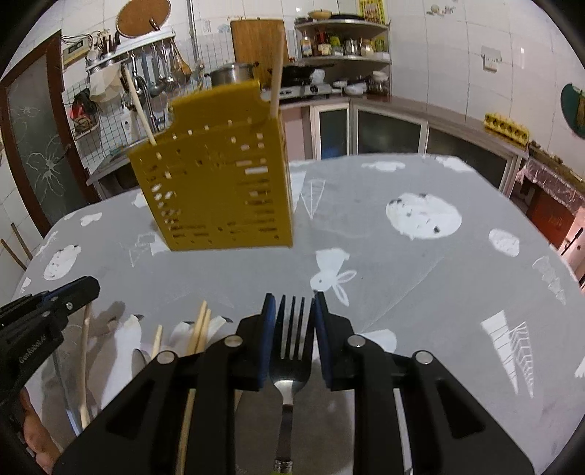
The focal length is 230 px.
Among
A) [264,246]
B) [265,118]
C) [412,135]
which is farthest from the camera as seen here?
[412,135]

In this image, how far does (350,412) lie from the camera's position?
111mm

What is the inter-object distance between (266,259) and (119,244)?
0.235 m

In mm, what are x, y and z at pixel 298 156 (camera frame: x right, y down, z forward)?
(30, -516, 1327)

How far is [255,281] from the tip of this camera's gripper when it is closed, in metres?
0.082

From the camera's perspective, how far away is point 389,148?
1204 mm

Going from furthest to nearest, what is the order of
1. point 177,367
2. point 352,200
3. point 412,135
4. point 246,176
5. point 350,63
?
point 350,63
point 412,135
point 352,200
point 246,176
point 177,367

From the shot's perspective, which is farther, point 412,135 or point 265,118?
point 412,135

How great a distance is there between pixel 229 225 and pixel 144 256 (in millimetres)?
129

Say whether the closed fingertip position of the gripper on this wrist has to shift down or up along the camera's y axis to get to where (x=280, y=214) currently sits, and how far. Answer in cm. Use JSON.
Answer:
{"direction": "up", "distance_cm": 6.1}

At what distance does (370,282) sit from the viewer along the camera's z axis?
0.188 m

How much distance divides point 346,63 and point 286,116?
101.2 cm

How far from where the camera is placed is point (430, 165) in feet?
1.156

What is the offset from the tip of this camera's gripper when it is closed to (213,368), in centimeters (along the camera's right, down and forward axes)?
(-2.7, 0.5, -6.9)

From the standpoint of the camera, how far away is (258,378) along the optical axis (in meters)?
0.062

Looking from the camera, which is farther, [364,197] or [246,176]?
[364,197]

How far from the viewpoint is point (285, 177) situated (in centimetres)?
19.0

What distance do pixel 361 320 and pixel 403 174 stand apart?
0.269 meters

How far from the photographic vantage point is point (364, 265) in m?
0.203

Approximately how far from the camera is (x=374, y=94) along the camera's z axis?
140.1 cm

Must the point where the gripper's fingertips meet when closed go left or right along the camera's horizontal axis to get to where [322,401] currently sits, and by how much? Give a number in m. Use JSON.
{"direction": "right", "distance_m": 0.018}

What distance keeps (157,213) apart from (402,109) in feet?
4.090

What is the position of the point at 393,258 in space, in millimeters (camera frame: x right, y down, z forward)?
(98, 19, 205)

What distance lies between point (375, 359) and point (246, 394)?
109 mm

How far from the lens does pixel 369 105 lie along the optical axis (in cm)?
112.2

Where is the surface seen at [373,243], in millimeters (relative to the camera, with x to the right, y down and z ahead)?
(83, 3, 223)

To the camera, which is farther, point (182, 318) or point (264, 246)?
point (264, 246)
